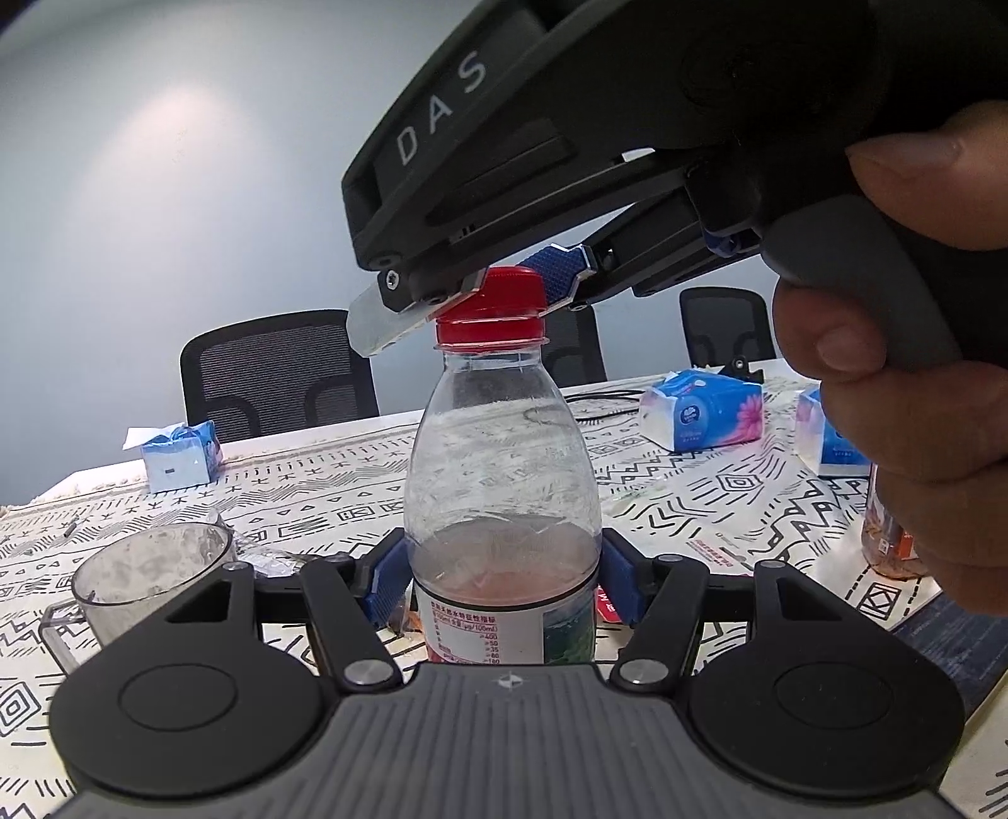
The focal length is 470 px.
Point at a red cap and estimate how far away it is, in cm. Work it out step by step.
Pixel: (498, 317)
Edges: (443, 313), (547, 304)
Apparent span = sqrt((547 - 443)**2 + (313 - 304)**2) = 104 px
Physical span ~ 2.6 cm
Distance = focal length * physical span / apparent span = 470 * 2.6 / 104 = 11.8 cm
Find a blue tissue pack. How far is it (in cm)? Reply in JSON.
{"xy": [698, 407], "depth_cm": 38.2}
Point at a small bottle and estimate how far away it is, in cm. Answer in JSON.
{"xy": [890, 558], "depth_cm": 16.3}
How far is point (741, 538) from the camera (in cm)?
23.5
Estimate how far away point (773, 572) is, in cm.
8.9
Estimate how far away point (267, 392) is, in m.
0.89
